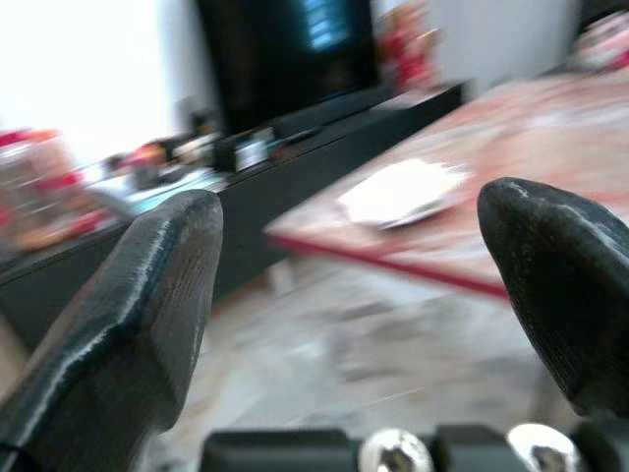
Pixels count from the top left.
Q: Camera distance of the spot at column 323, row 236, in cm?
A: 35.5 cm
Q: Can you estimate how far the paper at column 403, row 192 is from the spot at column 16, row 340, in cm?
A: 90.0 cm
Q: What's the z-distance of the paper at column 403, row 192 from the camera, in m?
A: 0.361 m
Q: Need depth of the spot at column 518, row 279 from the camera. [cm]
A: 8.2 cm
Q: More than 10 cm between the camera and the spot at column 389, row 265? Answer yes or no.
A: Yes
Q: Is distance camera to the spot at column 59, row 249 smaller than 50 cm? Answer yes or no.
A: No
